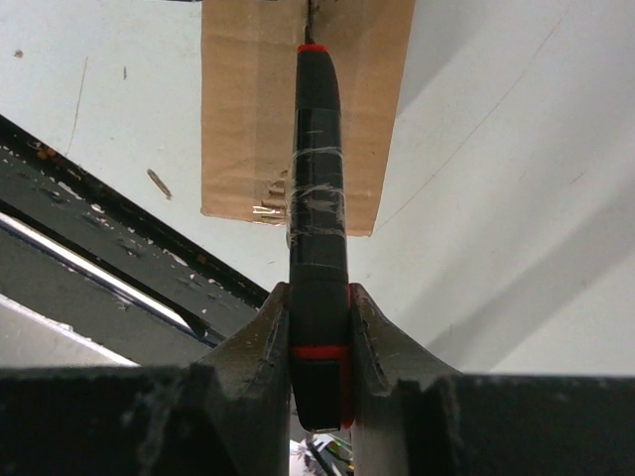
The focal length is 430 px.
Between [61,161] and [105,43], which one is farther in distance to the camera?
[61,161]

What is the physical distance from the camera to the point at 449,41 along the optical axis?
32.3 cm

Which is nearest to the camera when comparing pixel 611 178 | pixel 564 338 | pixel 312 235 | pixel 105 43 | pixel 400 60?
pixel 312 235

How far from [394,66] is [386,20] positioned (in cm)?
2.1

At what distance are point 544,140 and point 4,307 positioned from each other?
0.492 m

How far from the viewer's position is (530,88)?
0.347 m

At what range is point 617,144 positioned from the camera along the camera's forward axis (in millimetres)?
379

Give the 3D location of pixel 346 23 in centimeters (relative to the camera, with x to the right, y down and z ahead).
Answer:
(1.4, -9.9, 19.7)

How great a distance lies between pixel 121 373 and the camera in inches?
1.39

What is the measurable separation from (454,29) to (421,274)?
0.216m

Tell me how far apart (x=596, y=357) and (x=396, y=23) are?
0.490 m

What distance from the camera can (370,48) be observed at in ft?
0.665

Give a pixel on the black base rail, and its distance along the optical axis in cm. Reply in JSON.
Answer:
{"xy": [49, 219], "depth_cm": 34.5}

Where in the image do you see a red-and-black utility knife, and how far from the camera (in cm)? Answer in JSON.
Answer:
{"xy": [317, 178], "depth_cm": 13.5}

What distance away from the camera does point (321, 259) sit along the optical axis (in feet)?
0.398

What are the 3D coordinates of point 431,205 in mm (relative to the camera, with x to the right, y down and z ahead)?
(102, -29, 384)

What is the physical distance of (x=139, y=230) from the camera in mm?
361

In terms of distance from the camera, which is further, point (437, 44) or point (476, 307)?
point (476, 307)

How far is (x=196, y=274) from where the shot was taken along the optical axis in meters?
0.384
